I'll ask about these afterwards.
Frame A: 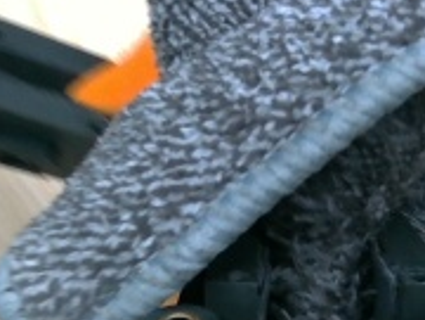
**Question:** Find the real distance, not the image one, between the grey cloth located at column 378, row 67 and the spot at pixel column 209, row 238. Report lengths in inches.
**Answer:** 1.3 inches

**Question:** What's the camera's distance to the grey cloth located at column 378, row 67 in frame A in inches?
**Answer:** 2.7 inches

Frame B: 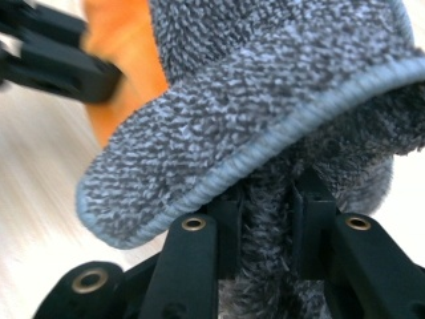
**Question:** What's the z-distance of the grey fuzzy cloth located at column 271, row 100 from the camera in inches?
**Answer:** 2.7 inches

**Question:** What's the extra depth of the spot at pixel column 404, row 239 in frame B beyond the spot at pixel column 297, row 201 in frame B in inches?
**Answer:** 4.0 inches

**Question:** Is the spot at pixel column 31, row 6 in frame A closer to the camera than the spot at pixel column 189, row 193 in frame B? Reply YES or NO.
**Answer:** NO

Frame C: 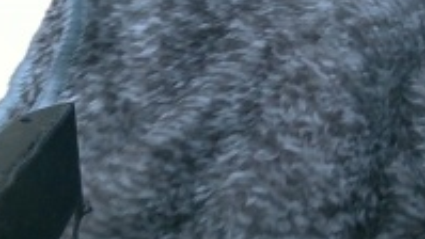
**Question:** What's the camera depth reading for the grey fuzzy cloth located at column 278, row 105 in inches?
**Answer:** 4.8 inches

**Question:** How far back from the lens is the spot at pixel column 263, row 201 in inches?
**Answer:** 4.2 inches

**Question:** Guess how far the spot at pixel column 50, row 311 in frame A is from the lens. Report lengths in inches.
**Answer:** 3.0 inches

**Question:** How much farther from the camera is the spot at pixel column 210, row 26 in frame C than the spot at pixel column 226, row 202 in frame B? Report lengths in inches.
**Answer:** 2.1 inches

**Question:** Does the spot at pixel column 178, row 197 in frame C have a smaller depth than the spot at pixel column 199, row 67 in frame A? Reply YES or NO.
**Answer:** NO

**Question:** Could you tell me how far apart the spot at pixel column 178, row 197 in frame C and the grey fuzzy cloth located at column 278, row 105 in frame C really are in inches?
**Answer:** 1.4 inches

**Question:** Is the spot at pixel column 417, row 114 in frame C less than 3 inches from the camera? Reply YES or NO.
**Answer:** NO

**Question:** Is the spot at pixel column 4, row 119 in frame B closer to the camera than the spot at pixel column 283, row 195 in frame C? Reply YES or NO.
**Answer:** NO

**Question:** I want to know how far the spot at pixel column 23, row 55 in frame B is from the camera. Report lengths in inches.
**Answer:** 4.4 inches

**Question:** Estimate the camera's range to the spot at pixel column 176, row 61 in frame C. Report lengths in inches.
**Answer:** 5.0 inches

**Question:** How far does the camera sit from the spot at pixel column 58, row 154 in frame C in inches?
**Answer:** 3.3 inches

